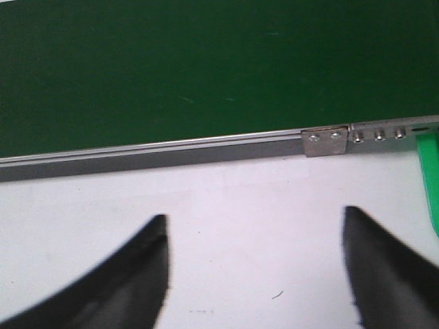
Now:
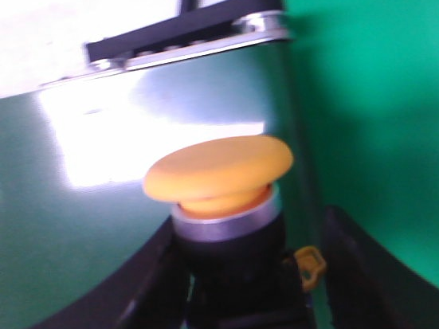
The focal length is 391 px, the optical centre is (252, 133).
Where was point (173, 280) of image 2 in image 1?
on the gripper
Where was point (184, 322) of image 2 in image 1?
on the gripper
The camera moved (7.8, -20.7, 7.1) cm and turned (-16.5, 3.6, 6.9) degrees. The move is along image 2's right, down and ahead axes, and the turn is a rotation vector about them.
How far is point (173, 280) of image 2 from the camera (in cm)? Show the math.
Same point in image 1: it moves with the camera, so can't triangulate
Depth by eye: about 7.7 cm
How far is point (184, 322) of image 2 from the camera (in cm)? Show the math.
Same point in image 1: it moves with the camera, so can't triangulate
Depth by eye: about 6.4 cm
